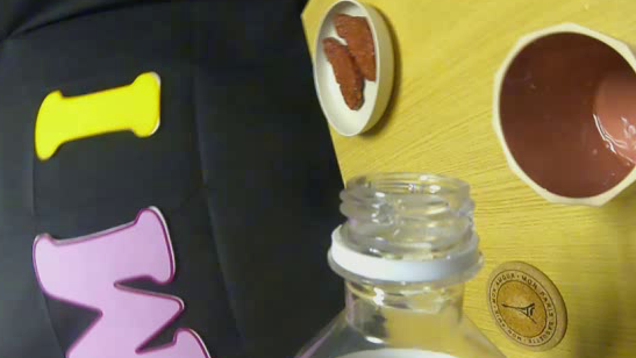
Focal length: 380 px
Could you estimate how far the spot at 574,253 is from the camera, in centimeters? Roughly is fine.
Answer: 23cm.
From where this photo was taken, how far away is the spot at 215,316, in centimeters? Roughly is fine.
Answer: 61cm.
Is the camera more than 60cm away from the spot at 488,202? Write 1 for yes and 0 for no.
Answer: 0
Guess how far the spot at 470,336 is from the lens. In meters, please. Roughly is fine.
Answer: 0.08m.
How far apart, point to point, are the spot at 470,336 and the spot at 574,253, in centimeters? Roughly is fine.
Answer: 21cm.
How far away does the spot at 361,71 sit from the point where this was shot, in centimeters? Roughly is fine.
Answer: 46cm.
